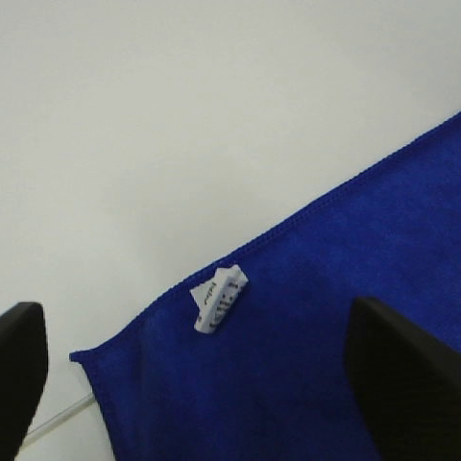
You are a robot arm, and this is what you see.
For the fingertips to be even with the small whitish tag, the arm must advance 9 centimetres.
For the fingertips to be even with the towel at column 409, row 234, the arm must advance 9 centimetres.
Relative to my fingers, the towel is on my right.
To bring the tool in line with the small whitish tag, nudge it right.
